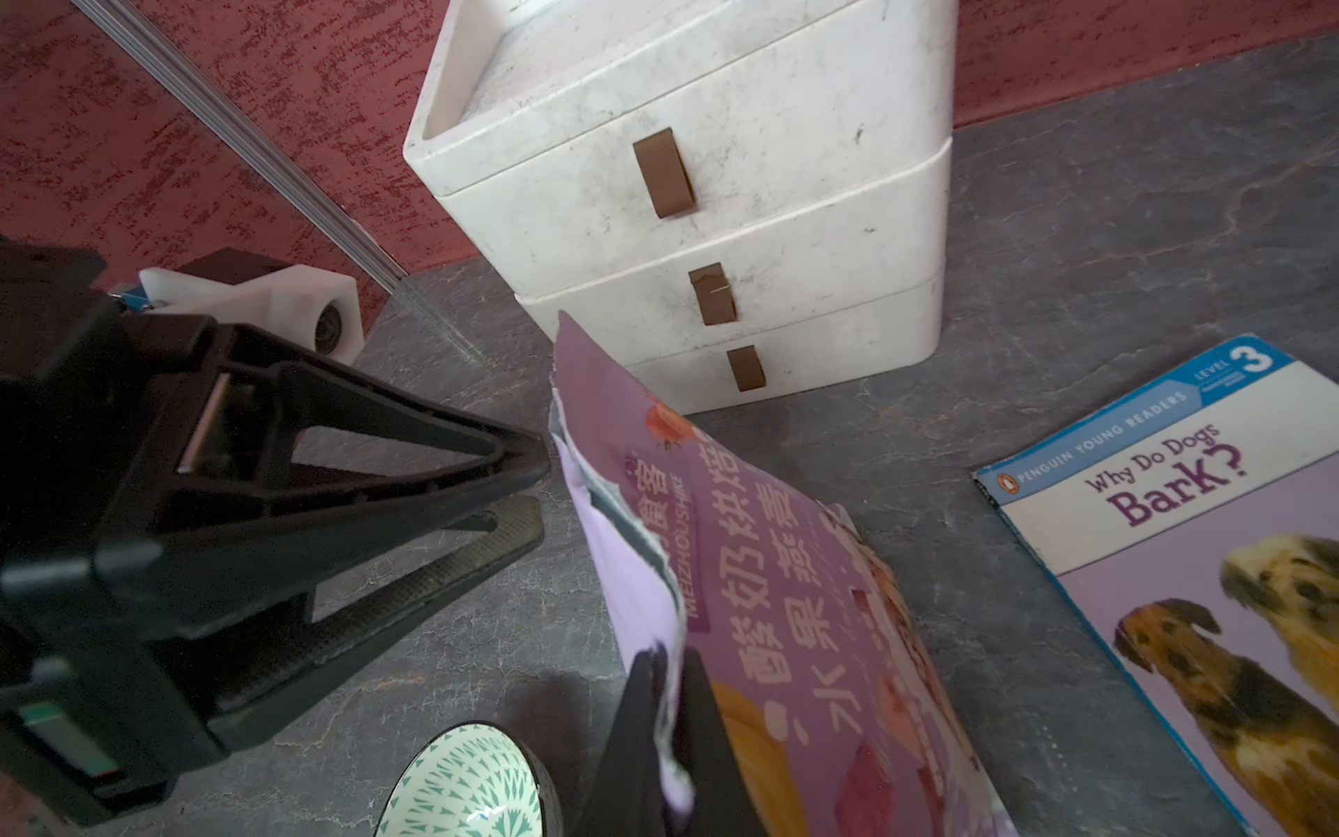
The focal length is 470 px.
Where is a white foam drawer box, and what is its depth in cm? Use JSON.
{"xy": [724, 144], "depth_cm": 22.7}
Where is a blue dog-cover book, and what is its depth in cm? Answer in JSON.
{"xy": [1196, 580], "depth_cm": 22.3}
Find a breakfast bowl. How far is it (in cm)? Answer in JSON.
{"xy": [471, 786], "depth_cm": 29.3}
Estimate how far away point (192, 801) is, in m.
0.41
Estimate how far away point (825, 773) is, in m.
0.10
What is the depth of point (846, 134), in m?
0.22
